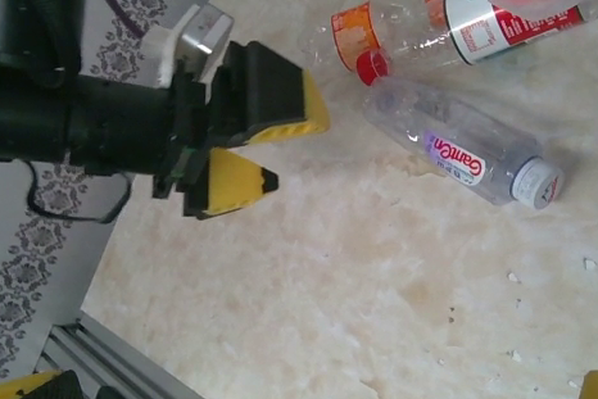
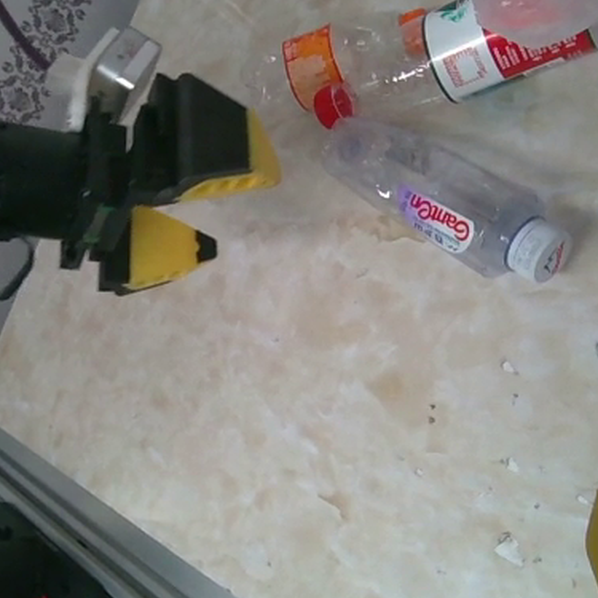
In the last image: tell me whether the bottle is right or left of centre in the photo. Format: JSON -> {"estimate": "right"}
